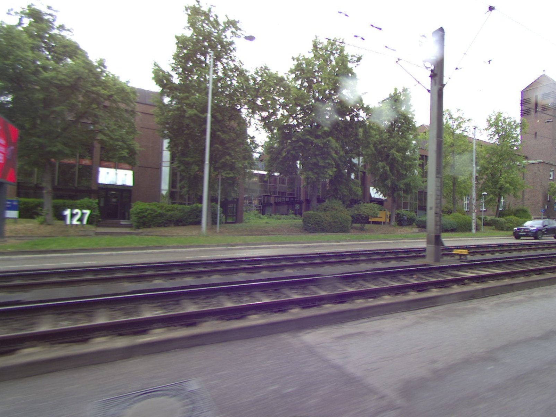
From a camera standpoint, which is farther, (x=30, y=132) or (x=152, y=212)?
(x=152, y=212)

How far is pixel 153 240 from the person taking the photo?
17.3 metres

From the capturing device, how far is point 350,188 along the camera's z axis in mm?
30049

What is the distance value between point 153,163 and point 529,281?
2875 centimetres

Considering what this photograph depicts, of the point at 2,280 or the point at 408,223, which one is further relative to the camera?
the point at 408,223

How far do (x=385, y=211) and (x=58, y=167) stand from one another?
2868 centimetres

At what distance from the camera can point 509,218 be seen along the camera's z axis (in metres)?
38.2

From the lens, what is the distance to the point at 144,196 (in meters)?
29.9

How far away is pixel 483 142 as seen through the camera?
41.6 metres

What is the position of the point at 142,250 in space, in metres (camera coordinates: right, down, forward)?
(-6.18, 1.83, 16.17)

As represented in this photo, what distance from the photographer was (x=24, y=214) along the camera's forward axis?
83.2ft

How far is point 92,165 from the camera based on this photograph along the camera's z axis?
28096 millimetres

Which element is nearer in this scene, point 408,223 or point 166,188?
point 166,188

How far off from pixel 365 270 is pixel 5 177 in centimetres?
1704

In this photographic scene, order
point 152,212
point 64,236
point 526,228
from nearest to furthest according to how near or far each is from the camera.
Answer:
point 64,236
point 152,212
point 526,228

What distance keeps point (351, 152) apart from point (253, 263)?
63.2 feet

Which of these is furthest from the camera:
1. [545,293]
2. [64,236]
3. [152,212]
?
[152,212]

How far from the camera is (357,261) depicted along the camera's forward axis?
10.2 metres

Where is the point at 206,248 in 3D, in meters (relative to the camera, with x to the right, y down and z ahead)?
(-3.49, 1.88, 17.04)

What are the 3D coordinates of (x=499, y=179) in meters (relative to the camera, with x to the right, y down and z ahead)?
(26.91, -3.40, 39.78)

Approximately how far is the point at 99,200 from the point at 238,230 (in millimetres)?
16408

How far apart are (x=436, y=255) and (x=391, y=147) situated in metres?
20.6

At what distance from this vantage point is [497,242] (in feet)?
53.8
